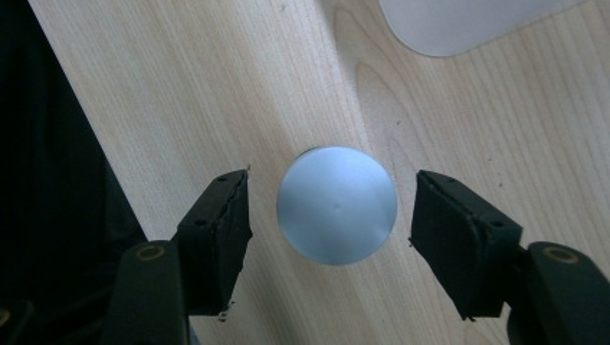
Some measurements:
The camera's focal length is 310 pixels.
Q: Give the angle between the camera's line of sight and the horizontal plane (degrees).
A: 85 degrees
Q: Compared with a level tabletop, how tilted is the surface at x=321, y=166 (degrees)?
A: 12 degrees
